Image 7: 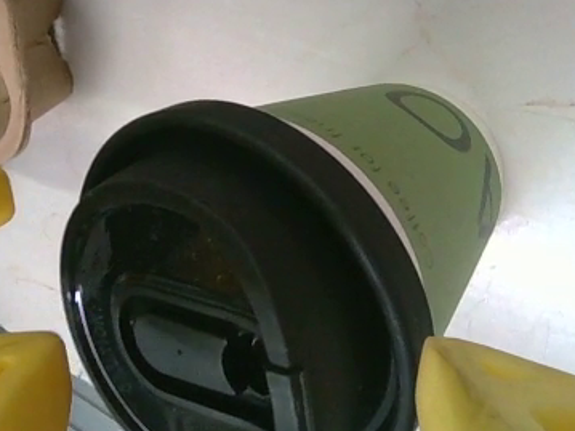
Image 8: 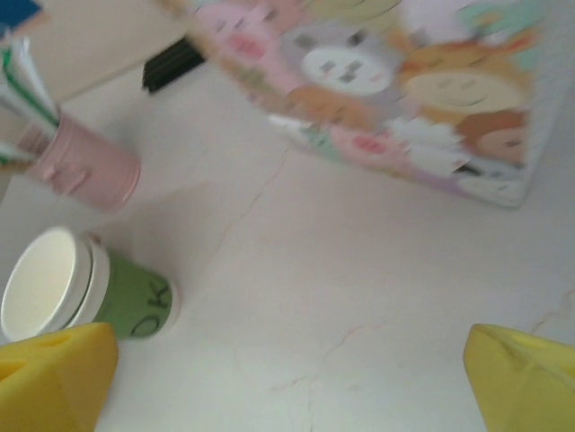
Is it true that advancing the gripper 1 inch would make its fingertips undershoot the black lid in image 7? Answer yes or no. no
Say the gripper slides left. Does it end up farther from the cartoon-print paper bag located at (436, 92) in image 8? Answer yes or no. yes
